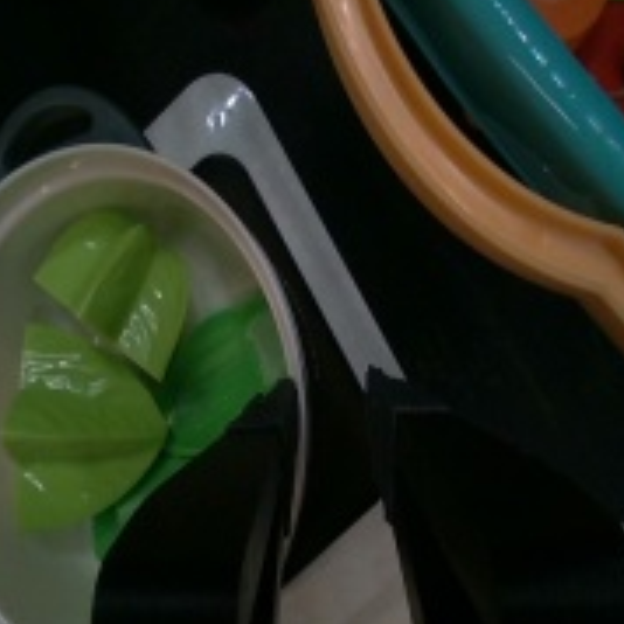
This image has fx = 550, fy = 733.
### Relative to the camera, is pixel [208, 425] farther off than pixel [453, 285]?
no

### I need to know: is pixel [534, 355] over 9 cm from the camera?
yes

### Please report the distance between the lens and pixel [622, 313].
9.8 cm

### How distant is pixel [236, 54] from pixel [534, 355]?
15.2 cm

### Report the depth value at pixel [615, 583].
7.0 cm

### I need to know if pixel [348, 348] is closer than 11 cm to the camera.
no

